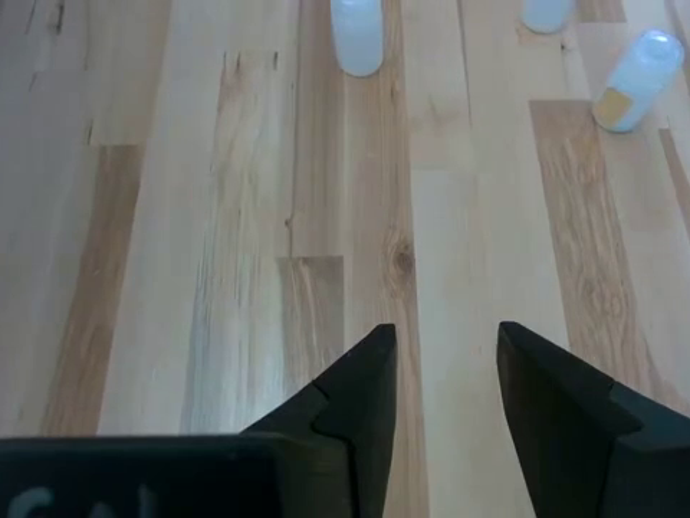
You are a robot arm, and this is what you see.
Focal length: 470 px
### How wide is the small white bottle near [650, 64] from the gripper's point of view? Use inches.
Approximately 1.2 in.

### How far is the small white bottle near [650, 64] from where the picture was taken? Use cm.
Its depth is about 27.6 cm.

